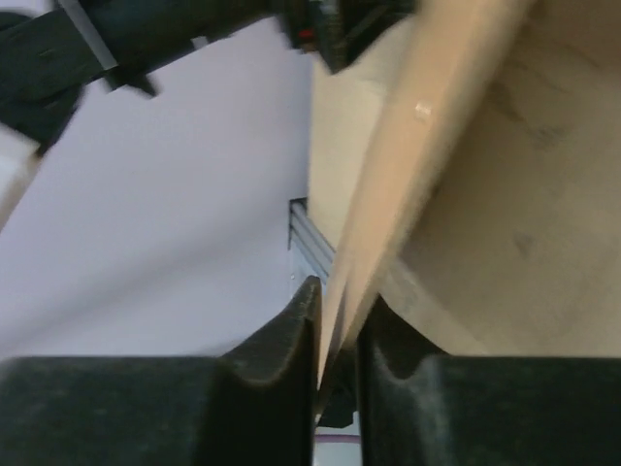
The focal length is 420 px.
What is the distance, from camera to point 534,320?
0.271m

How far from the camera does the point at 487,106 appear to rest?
27.0 centimetres

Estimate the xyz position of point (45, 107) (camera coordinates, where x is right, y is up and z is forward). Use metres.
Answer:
(-0.150, 0.071, 0.250)

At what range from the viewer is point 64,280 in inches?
22.38

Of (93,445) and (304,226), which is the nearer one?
(93,445)

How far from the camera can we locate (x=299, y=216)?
641mm

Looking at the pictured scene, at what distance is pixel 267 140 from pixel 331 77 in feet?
0.479

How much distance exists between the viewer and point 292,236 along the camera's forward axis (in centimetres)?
68.2

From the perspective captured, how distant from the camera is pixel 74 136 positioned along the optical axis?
480 millimetres

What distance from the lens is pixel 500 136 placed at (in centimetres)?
26.5

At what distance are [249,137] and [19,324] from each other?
1.279 ft

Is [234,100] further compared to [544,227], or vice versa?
[234,100]

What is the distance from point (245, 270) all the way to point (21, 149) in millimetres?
457

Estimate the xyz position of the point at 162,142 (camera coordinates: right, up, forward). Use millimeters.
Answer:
(-177, 109, 522)

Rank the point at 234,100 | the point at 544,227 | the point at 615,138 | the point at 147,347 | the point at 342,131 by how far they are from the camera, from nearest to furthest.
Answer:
the point at 615,138 < the point at 544,227 < the point at 342,131 < the point at 234,100 < the point at 147,347

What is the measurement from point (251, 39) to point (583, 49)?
0.373 metres

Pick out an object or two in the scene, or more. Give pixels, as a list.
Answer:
- thin board (408, 146)

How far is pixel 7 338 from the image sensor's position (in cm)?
57.9
